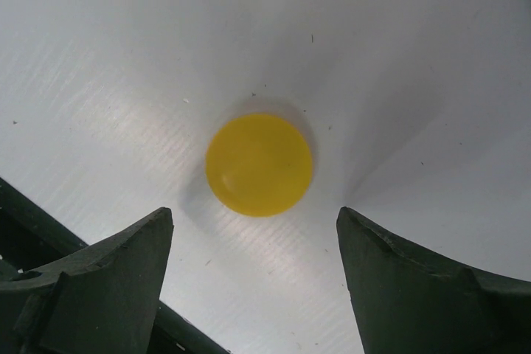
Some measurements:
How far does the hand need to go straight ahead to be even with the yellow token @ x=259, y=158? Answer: Along where the gripper points, the separation between its tips and the yellow token @ x=259, y=158 is 2.0 centimeters.
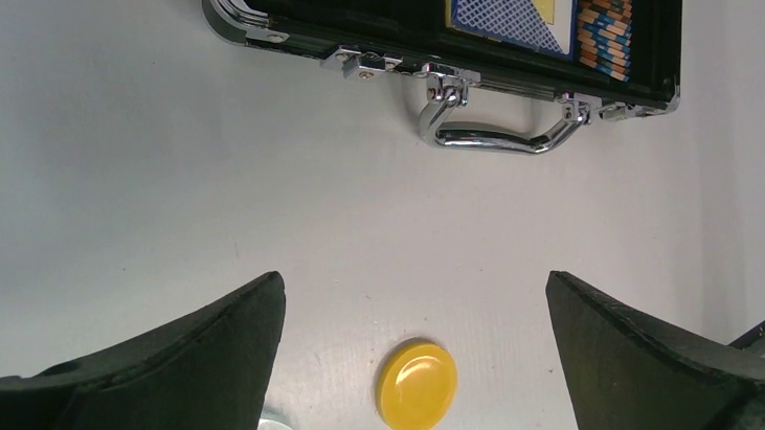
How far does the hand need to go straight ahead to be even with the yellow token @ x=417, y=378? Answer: Along where the gripper points, the separation between its tips and the yellow token @ x=417, y=378 is 1.1 centimeters.
